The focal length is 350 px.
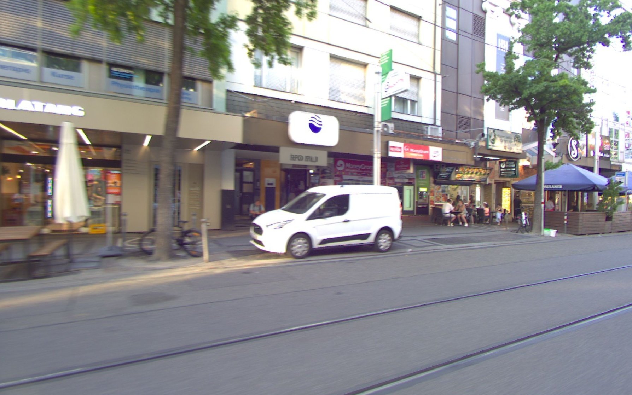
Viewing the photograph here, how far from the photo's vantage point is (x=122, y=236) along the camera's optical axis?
10.5m

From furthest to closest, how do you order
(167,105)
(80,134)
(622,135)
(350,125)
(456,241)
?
(622,135), (350,125), (456,241), (80,134), (167,105)

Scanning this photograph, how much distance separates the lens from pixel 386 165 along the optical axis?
1692 cm

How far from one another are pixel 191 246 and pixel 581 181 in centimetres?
1798

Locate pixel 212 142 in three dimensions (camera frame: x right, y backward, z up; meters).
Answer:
(-3.78, -12.68, 1.93)

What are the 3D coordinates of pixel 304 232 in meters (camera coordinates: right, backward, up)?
(-0.30, -8.94, -0.85)

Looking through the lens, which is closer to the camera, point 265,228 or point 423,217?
point 265,228

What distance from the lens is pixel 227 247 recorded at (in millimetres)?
9390

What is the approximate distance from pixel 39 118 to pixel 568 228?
19.5 meters

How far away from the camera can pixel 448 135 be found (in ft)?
62.3

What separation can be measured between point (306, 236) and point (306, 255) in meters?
0.46

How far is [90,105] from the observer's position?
8.75 metres

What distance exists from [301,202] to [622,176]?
79.0 feet

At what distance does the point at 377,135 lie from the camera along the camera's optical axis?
12.5 metres

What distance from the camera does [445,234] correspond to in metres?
13.2

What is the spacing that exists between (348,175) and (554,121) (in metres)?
10.7

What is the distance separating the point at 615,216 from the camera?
57.8 feet

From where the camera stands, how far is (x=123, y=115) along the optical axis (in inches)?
359

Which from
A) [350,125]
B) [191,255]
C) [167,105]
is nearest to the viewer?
[167,105]

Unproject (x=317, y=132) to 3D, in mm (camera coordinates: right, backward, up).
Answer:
(68, -11984, 2166)

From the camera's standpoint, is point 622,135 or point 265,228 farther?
point 622,135

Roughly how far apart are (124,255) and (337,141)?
7.51 m
